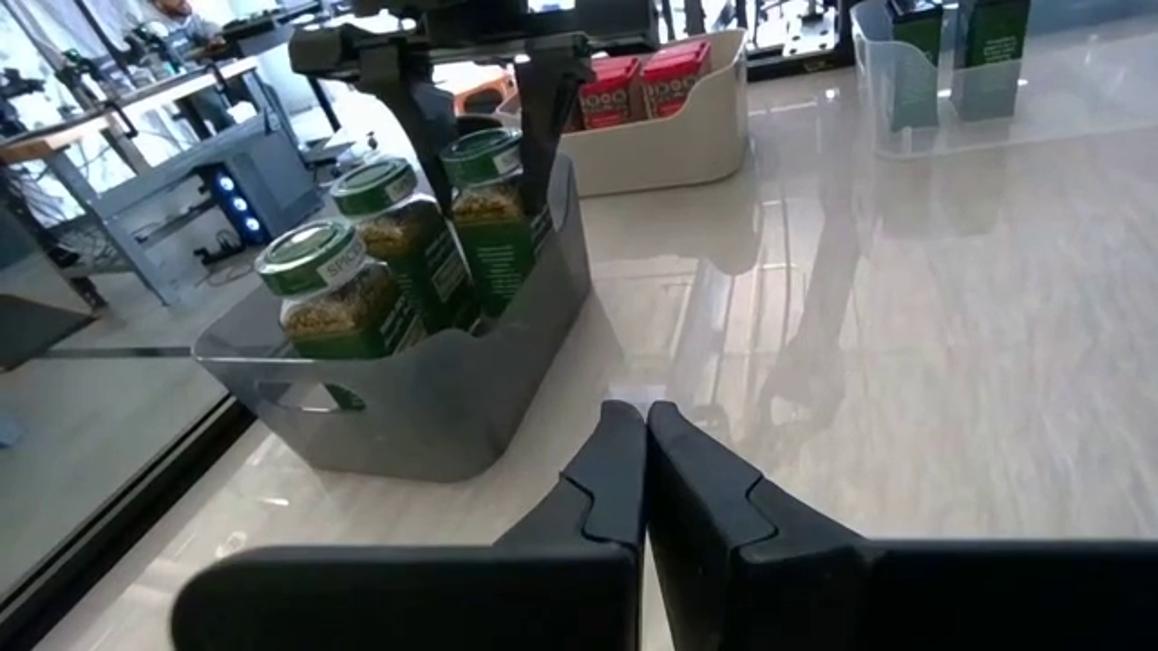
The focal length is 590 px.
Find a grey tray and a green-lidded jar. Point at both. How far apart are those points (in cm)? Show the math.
Grey tray: at (447, 391), depth ≈ 26.2 cm
Green-lidded jar: at (391, 214), depth ≈ 31.6 cm
Gap across the image ≈ 10.0 cm
Depth gap = 31.6 − 26.2 = 5.4 cm
Straight-line distance = √(gap across the image² + depth gap²) = √(10.0² + 5.4²) = 11.4 cm
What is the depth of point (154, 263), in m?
2.952
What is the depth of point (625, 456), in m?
0.081
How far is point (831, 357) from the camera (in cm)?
31.8
